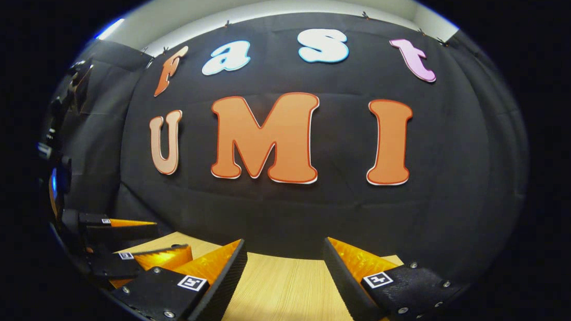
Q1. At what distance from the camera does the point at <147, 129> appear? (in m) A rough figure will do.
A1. roughly 0.62 m

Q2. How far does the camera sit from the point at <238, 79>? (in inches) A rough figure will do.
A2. roughly 21 in

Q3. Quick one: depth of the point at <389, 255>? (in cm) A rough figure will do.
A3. roughly 48 cm

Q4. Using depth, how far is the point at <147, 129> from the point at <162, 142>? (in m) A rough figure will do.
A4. roughly 0.18 m

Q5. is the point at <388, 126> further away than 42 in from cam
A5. no

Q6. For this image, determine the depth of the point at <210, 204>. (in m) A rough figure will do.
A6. roughly 0.58 m

